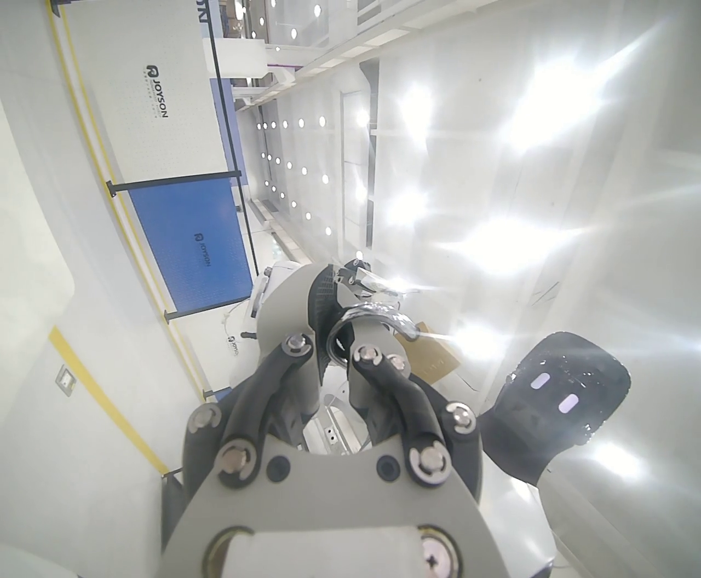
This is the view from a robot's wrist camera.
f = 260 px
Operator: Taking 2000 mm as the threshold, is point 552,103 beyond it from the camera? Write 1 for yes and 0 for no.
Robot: 1
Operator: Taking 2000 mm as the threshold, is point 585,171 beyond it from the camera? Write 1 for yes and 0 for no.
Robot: 1
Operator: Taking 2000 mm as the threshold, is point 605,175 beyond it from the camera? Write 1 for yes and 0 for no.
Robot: 1
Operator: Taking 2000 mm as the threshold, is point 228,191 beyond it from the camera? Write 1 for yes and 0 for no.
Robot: 1
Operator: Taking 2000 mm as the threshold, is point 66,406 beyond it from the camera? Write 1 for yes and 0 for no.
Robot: 0
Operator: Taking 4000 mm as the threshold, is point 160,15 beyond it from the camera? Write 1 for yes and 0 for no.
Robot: 0
